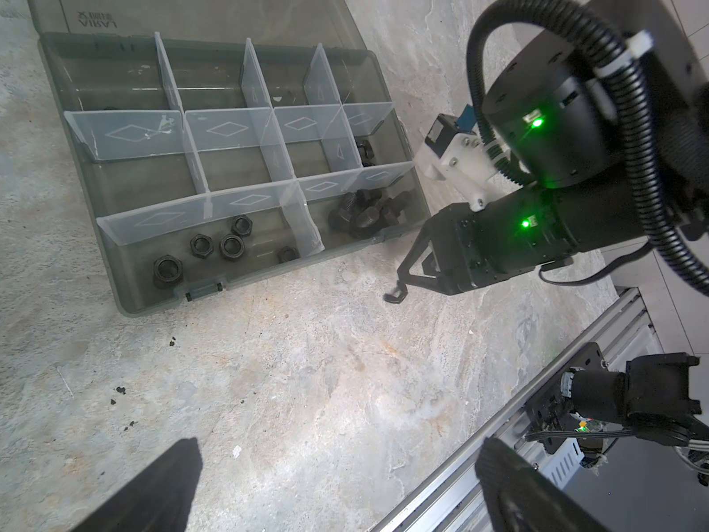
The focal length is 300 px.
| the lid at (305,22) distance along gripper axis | 39cm |
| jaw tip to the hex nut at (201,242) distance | 23cm |
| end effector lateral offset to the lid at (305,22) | 4cm left |
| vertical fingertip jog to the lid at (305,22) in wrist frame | 18cm up |
